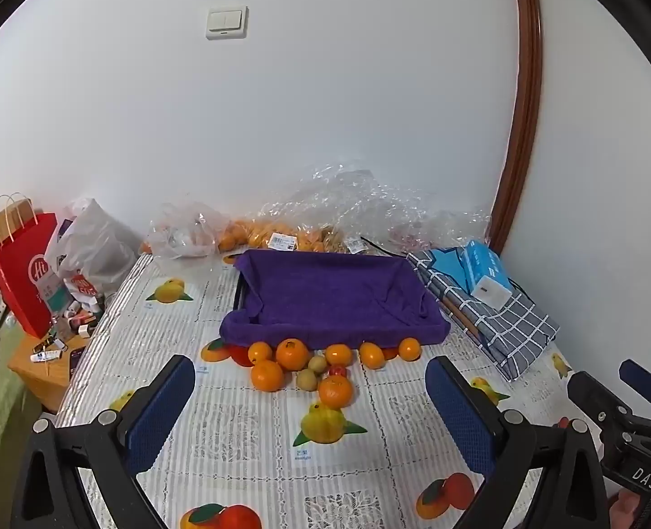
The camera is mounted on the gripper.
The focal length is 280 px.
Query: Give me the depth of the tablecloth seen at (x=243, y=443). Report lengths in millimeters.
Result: 247 mm
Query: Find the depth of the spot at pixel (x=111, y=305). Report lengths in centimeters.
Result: 38.3 cm
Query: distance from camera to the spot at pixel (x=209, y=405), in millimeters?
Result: 282 mm
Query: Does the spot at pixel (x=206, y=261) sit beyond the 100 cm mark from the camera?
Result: no
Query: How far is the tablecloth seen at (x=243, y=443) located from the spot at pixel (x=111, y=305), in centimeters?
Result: 34.5 cm
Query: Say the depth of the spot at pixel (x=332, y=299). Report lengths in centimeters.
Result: 48.2 cm
